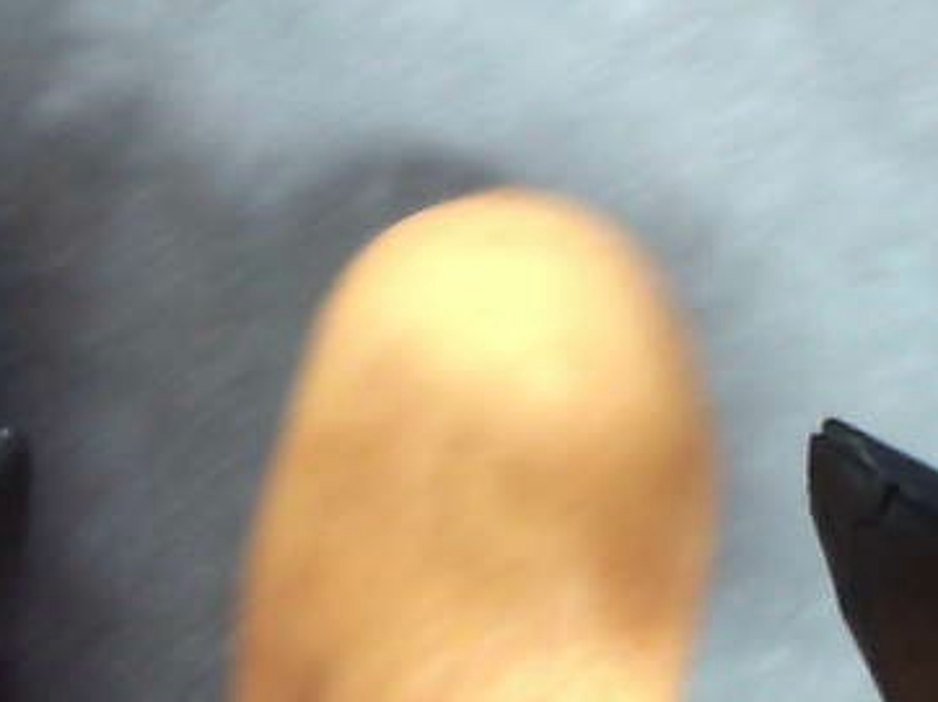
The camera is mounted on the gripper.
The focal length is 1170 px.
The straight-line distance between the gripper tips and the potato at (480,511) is 1.3 centimetres.
